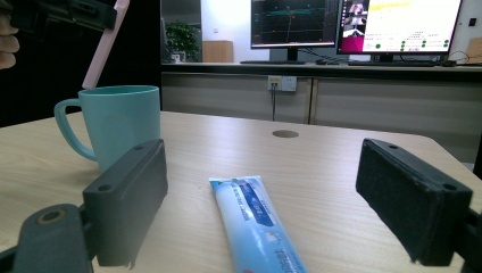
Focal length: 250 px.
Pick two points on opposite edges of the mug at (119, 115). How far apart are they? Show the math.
True span ~ 12.2 cm
Edges: (68, 143), (158, 95)
Span in pixels = sqrt((158 - 68)**2 + (143 - 95)**2) = 102 px
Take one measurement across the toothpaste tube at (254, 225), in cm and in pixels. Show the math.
True span ~ 3.7 cm
Edges: (227, 234), (278, 219)
Span in pixels = sqrt((278 - 227)**2 + (234 - 219)**2) = 53 px
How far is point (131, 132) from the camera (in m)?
0.271
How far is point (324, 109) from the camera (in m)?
1.436
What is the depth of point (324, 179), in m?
0.288
